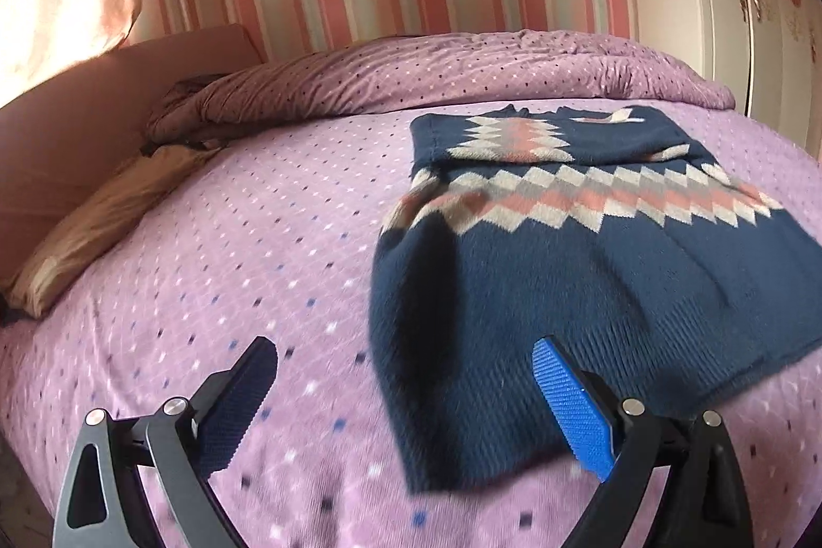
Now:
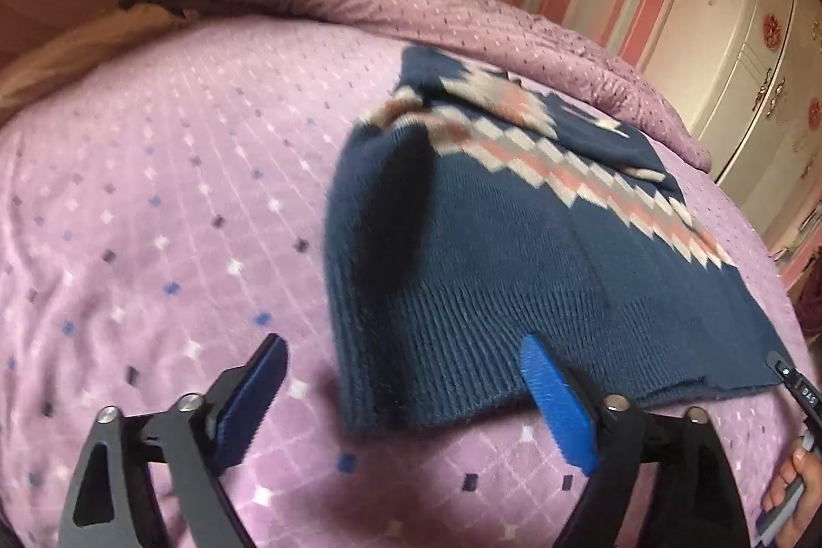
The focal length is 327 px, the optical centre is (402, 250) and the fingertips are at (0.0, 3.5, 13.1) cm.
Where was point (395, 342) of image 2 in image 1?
[442, 422]
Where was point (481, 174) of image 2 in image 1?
[502, 239]
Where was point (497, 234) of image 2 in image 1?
[524, 296]
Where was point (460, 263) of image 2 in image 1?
[494, 336]
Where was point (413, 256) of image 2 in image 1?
[450, 345]
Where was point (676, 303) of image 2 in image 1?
[724, 285]
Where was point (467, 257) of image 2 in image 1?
[499, 329]
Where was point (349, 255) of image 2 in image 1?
[392, 363]
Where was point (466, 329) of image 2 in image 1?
[506, 395]
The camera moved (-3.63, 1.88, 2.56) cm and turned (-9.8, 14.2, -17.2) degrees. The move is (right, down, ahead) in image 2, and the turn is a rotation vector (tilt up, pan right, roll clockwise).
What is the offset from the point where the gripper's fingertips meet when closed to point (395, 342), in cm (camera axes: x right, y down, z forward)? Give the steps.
In image 1: (442, 422)
Lens distortion: significant, but it mostly cancels in the depth
Corrected for the turn = (442, 422) rotated by (9.8, -14.2, 17.2) degrees = (320, 351)
Shift in x = 320 - 395 = -75 px
Pixels from centre = 320 - 402 = -82 px
Depth = (focal length · move right - pixels from centre · move ahead) / shift = (327 · (-3.63) - (-82) · 2.56) / (-75) = (-1187.01 - (-209.92)) / (-75) = -977.09 / (-75) = 13.0 cm
Right of the camera = (x - centre x) · depth / focal length = (395 - 402) · 13.0 / 327 = -0.3 cm
Down from the camera = (y - centre y) · depth / focal length = (342 - 250) · 13.0 / 327 = 3.7 cm
Offset = (right, down, depth) - fingertips = (-0.3, 3.7, 13.0) - (0.0, 3.5, 13.1) = (-0.3, 0.2, -0.1) cm
Between the fingers? yes
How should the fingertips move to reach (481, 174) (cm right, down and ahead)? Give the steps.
In image 1: (502, 239)
Lens distortion: small
Corrected for the turn = (502, 239) rotated by (9.8, -14.2, 17.2) degrees = (427, 202)
Shift in x = 427 - 481 = -54 px
Pixels from centre = 427 - 402 = 25 px
Depth = (focal length · move right - pixels from centre · move ahead) / shift = (327 · (-3.63) - 25 · 2.56) / (-54) = (-1187.01 - 64) / (-54) = -1251.01 / (-54) = 23.2 cm
Right of the camera ≈ 5.8 cm
Down from the camera ≈ -5.6 cm
Offset = (right, down, depth) - fingertips = (5.8, -5.6, 23.2) - (0.0, 3.5, 13.1) = (5.8, -9.1, 10.1) cm
Between the fingers? no
